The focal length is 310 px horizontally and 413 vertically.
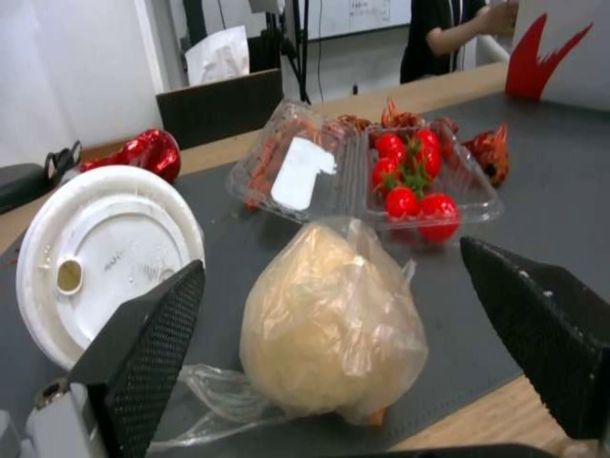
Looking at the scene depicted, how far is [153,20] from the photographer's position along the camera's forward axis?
596 mm

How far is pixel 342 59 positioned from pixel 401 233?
2745mm

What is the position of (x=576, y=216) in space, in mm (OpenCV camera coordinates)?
(223, -9, 250)

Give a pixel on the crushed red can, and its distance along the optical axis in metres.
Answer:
(143, 151), 0.372 metres

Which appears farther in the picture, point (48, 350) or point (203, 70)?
point (203, 70)

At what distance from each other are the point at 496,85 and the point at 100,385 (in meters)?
0.769

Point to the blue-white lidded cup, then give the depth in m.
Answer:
(107,254), 0.157 m

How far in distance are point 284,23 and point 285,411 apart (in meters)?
1.953

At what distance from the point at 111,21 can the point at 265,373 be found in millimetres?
600

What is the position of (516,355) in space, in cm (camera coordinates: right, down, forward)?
(6.3, 2.7, 9.0)

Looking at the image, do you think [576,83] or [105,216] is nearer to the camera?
[105,216]

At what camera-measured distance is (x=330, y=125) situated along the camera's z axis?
395mm

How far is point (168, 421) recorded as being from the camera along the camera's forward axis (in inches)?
6.10

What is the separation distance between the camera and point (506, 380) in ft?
0.499

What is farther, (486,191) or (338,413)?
(486,191)

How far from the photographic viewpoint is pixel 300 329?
0.386ft

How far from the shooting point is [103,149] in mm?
583

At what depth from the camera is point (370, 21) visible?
2502 mm

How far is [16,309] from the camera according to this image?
247mm

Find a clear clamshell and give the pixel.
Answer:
(362, 177)
